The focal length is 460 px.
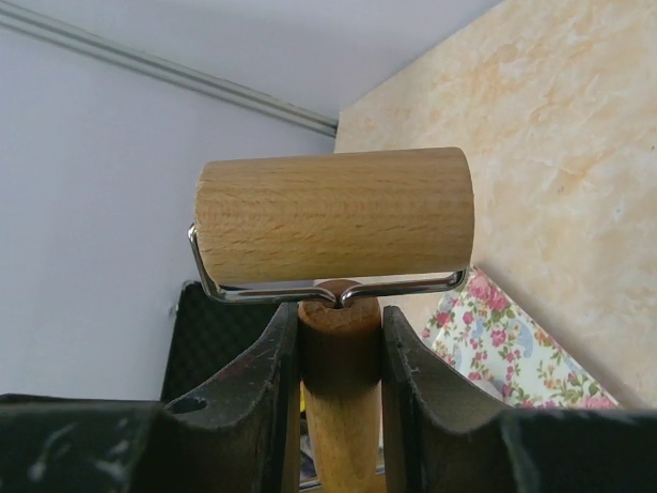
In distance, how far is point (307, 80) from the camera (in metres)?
0.854

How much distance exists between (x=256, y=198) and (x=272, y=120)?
900 millimetres

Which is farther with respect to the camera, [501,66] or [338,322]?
[501,66]

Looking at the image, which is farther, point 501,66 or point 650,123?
point 501,66

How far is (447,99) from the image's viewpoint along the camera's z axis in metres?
0.622

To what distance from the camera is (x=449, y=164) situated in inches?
4.15

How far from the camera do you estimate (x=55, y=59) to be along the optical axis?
80.5 centimetres

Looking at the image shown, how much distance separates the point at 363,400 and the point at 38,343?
0.796 m

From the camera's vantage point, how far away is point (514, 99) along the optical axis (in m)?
0.505

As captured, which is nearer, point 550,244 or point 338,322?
point 338,322

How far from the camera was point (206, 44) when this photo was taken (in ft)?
2.590

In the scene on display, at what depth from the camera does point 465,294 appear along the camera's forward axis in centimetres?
51.1

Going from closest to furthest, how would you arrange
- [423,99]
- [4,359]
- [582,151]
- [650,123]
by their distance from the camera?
[650,123], [582,151], [423,99], [4,359]

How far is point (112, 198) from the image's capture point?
825 mm

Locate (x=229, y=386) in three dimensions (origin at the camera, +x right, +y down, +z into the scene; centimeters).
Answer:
(-1.7, 2.5, 8.3)

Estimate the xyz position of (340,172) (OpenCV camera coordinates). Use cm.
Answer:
(0.3, -1.7, 10.5)

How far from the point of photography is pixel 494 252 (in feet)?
1.604

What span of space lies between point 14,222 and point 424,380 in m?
0.854

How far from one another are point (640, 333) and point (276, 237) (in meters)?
0.345

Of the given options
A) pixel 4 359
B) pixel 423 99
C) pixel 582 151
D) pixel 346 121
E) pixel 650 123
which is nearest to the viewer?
pixel 650 123

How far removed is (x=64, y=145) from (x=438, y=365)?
2.845ft

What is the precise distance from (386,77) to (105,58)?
0.492 metres

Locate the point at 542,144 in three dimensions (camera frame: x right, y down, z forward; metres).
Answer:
(0.219, -0.104, 0.457)
